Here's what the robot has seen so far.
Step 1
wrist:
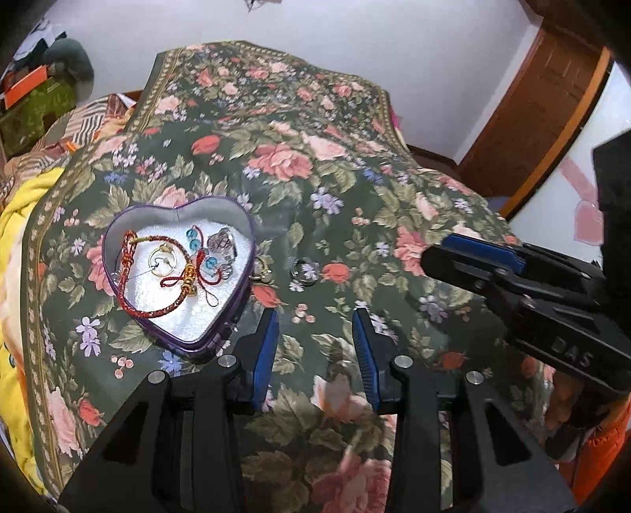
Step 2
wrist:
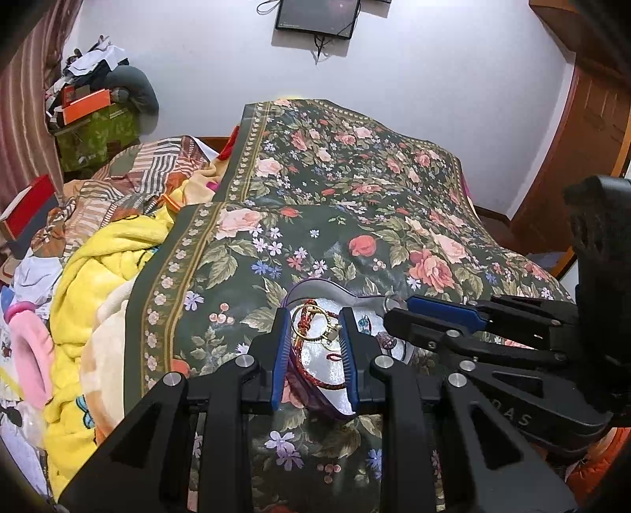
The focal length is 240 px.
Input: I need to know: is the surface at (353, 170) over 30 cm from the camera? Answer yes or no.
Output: yes
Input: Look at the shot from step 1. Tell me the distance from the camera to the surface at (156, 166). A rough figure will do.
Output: 18 cm
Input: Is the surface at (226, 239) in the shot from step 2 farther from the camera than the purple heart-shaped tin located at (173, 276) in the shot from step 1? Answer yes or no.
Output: yes
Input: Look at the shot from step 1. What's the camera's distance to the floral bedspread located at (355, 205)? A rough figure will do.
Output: 21 cm
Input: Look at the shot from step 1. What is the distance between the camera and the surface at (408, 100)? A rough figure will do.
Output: 139 cm
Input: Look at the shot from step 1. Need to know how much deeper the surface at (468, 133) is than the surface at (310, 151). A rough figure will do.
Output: 143 cm
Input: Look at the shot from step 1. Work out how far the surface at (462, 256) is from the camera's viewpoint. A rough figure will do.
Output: 11 cm
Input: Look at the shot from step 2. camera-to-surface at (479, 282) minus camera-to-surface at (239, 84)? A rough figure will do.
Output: -83 cm
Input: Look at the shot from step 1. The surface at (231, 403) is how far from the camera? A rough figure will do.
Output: 6 cm
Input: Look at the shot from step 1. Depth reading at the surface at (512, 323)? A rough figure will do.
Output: 7 cm
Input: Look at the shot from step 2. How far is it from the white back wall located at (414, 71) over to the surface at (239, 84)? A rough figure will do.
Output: 101 cm
